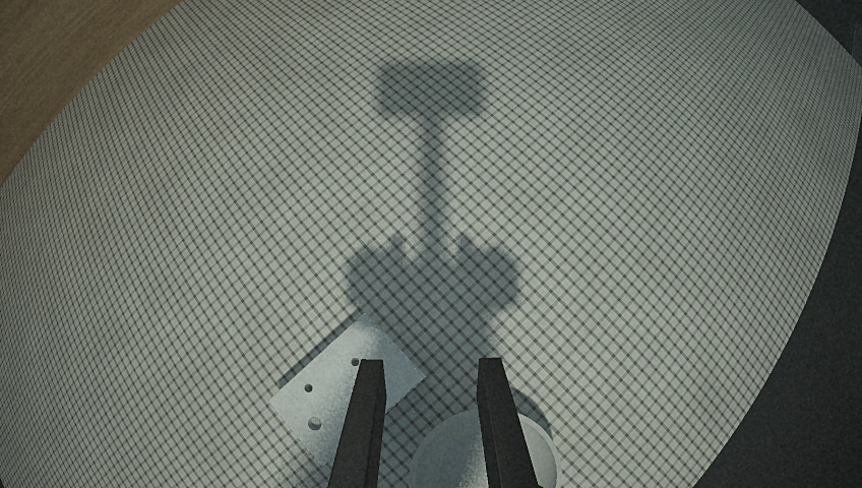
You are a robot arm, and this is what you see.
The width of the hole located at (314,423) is 1.0 centimetres.
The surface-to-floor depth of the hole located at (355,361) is 0.9 centimetres.
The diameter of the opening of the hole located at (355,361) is 0.6 centimetres.
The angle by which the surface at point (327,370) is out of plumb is 90 degrees.
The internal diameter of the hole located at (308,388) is 0.6 centimetres.
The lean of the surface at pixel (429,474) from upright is 47 degrees.
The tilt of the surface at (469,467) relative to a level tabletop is 0 degrees.
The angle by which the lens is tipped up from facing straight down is 18 degrees.
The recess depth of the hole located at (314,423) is 0.7 centimetres.
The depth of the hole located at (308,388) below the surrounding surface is 0.9 centimetres.
